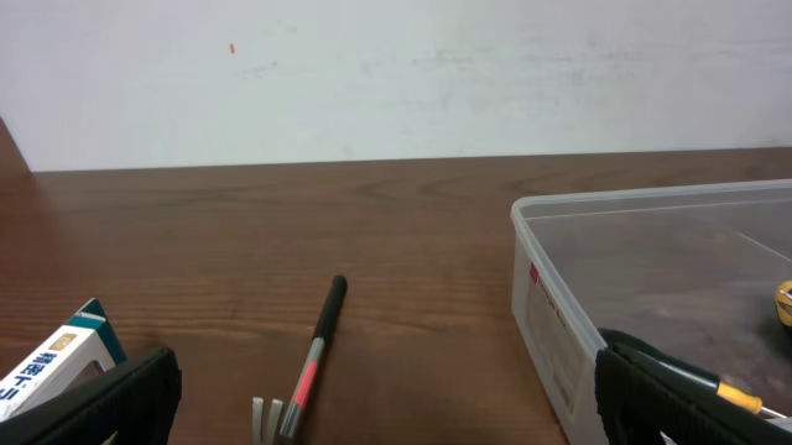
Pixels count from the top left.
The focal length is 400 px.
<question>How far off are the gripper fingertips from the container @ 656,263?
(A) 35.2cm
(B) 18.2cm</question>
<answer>(A) 35.2cm</answer>
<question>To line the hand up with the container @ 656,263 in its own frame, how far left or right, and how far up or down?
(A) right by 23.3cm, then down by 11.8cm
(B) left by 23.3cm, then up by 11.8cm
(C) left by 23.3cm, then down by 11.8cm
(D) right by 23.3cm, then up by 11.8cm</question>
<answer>(A) right by 23.3cm, then down by 11.8cm</answer>
